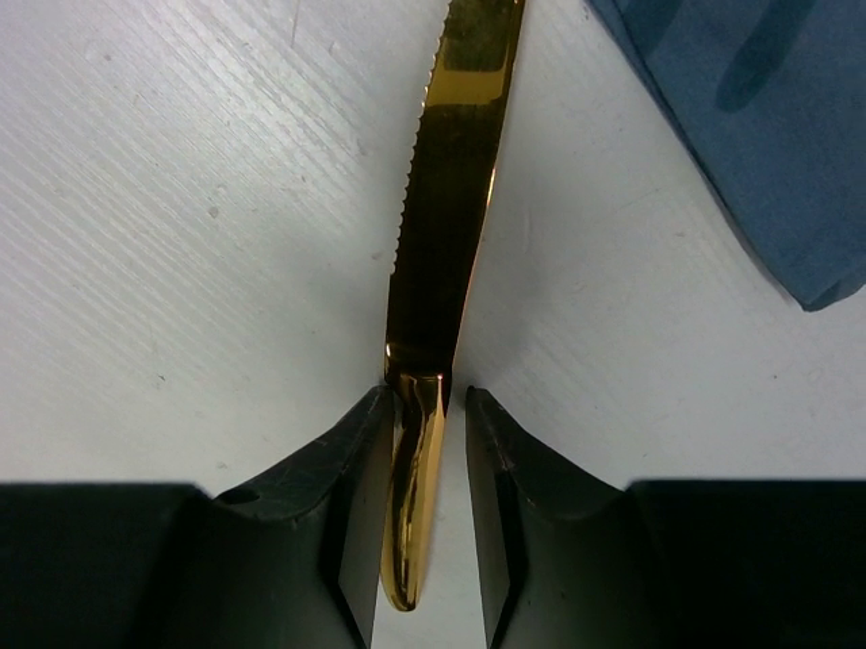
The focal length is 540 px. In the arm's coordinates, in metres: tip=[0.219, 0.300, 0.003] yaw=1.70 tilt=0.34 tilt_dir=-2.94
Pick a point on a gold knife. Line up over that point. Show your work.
Gold knife: at (440, 203)
Spot straight below the gripper: (428, 396)
Offset right in the picture ≈ 0.003 m
Offset up in the picture ≈ 0.056 m
Picture right, in the arm's axes = (cos(yaw), sin(yaw)) = (cos(1.70), sin(1.70)) = (-0.129, 0.992)
Picture up, in the arm's axes = (-sin(yaw), cos(yaw)) = (-0.992, -0.129)
Move = offset right × picture right + offset up × picture up = 0.003 × (-0.129, 0.992) + 0.056 × (-0.992, -0.129) = (-0.056, -0.004) m
New position = tip + move = (0.219, 0.300) + (-0.056, -0.004) = (0.163, 0.296) m
Distance to move = √((-0.056)² + (-0.004)²) = 0.056 m
Lined up already (within 0.02 m)? 0.056 ≥ 0.02, so no
